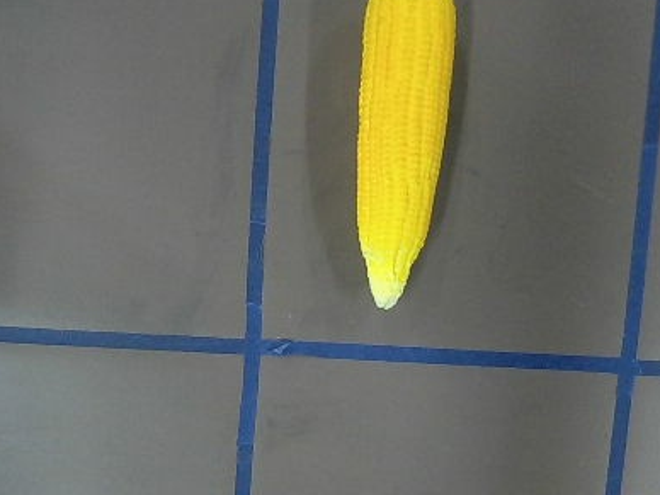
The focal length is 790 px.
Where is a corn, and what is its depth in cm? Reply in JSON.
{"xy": [403, 130], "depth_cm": 43.4}
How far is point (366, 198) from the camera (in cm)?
44.9
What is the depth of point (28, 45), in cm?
46.9
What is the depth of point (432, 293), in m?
0.490
